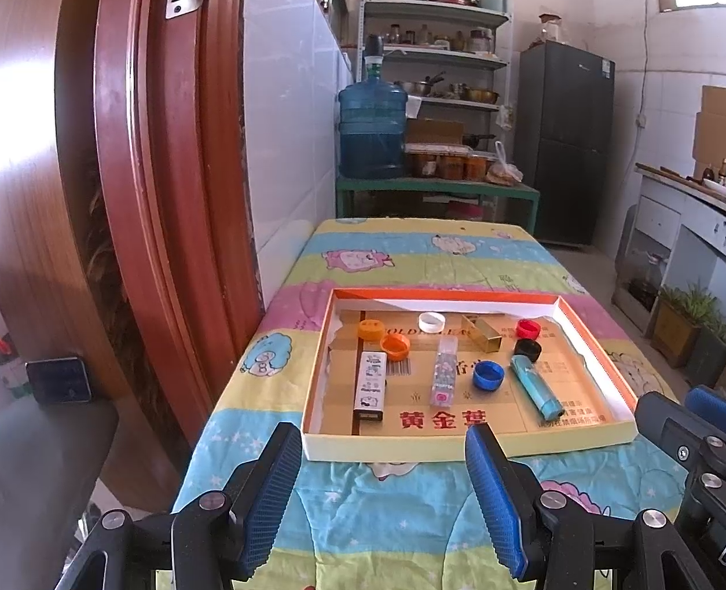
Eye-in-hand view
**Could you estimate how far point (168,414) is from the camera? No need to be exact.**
0.48 meters

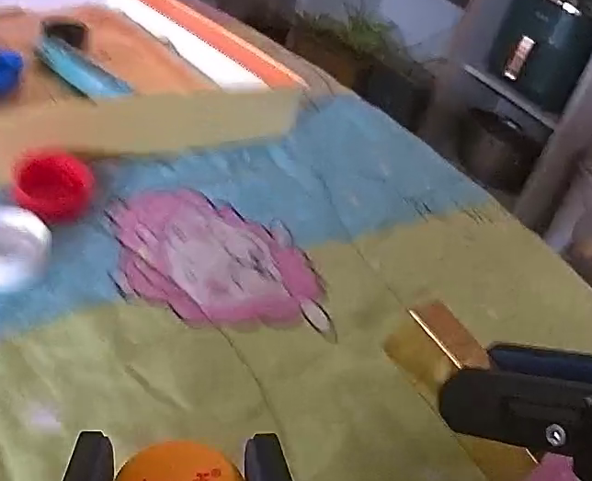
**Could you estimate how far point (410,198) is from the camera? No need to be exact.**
0.30 meters

